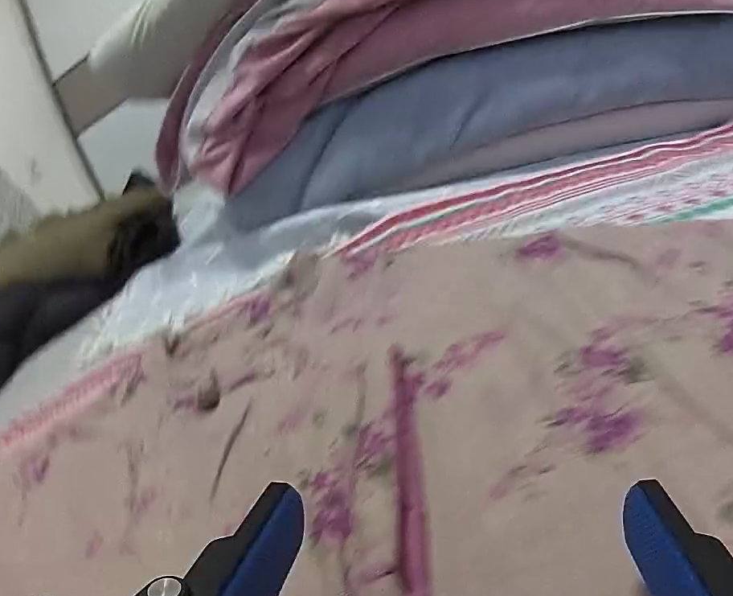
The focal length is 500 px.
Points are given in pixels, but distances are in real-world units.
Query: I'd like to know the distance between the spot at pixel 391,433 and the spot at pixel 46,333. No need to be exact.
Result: 74 cm
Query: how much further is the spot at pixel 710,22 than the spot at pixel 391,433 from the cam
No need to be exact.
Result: 16 cm
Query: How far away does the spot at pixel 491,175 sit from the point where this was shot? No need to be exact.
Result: 47 cm
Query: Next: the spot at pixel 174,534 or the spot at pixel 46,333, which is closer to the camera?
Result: The spot at pixel 174,534
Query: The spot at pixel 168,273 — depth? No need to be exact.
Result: 65 cm
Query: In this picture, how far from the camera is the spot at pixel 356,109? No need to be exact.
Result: 51 cm
